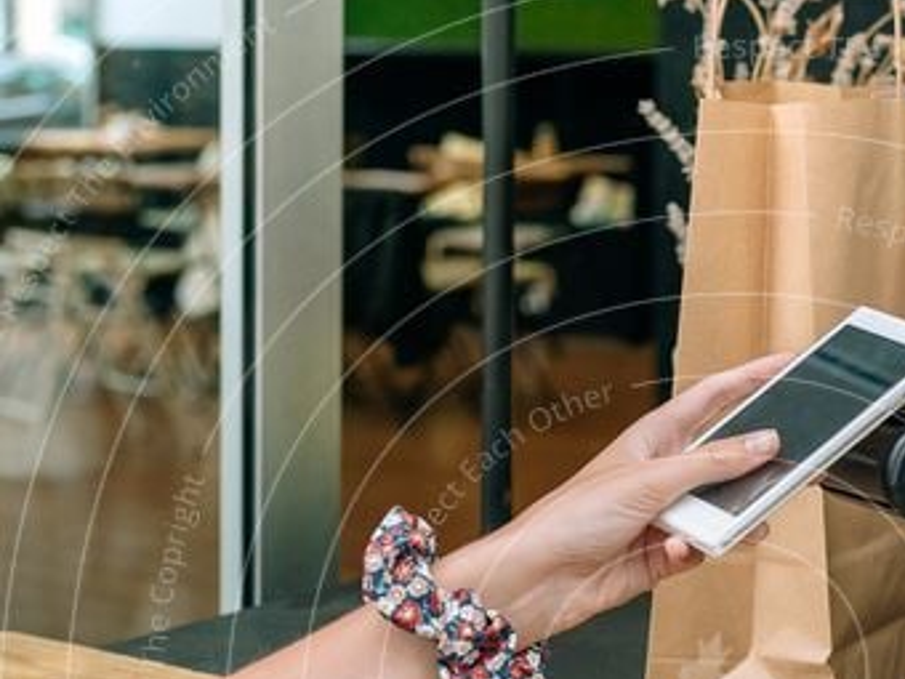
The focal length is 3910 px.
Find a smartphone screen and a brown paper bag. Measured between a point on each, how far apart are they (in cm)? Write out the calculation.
Smartphone screen: pixel (813, 406), depth ~ 152.6 cm
Brown paper bag: pixel (786, 288), depth ~ 165.5 cm
Difference in the image plane ~ 6.2 cm
Depth difference = 165.5 - 152.6 = 12.9 cm
Total distance = sqrt(difference in the image plane**2 + depth difference**2) = sqrt(6.2**2 + 12.9**2) = 14.3 cm
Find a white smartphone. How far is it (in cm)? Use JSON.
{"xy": [813, 419], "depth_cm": 151.9}
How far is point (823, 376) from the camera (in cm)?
153.4
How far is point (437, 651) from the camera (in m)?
1.530
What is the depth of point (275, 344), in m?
2.149
